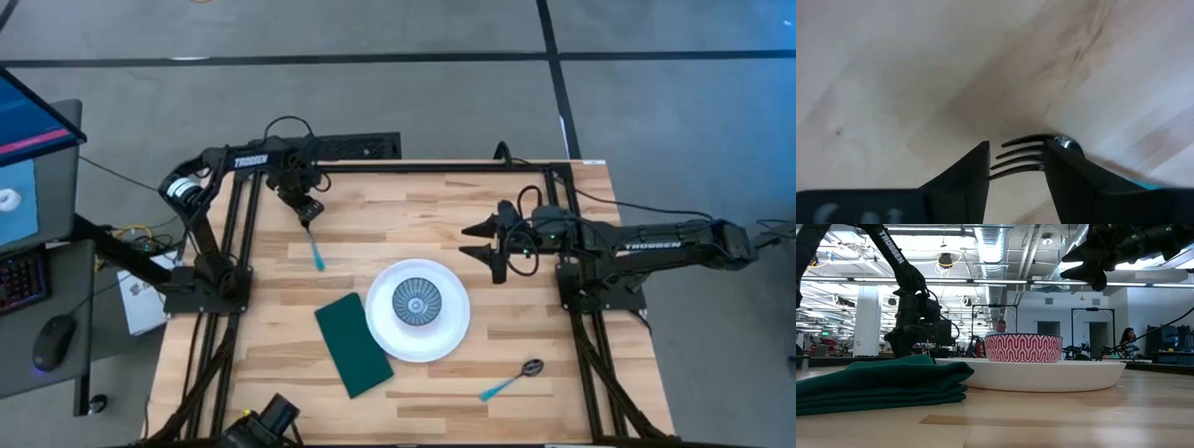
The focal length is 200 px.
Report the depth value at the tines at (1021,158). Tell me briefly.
It's 124 mm away.
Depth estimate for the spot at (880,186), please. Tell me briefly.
123 mm.
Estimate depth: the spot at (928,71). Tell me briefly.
Estimated at 97 mm.
